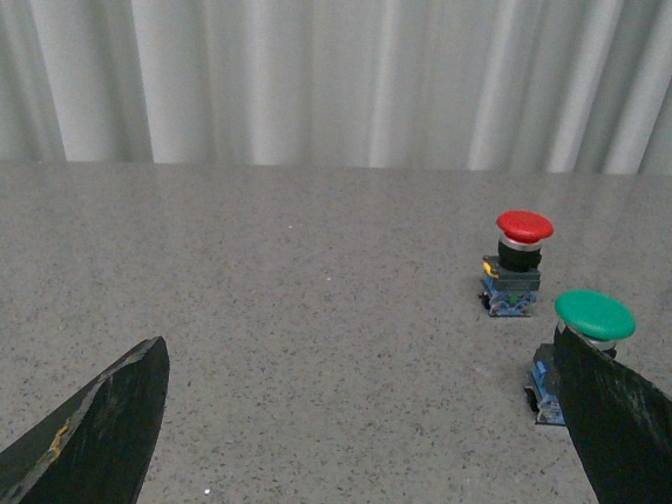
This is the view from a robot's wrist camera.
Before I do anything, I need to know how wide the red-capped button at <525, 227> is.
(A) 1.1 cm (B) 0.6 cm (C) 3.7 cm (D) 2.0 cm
(C) 3.7 cm
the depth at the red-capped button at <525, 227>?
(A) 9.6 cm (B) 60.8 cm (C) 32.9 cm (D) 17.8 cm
(C) 32.9 cm
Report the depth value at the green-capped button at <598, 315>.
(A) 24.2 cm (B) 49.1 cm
(A) 24.2 cm
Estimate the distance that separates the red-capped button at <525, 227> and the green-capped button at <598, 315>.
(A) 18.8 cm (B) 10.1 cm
(B) 10.1 cm
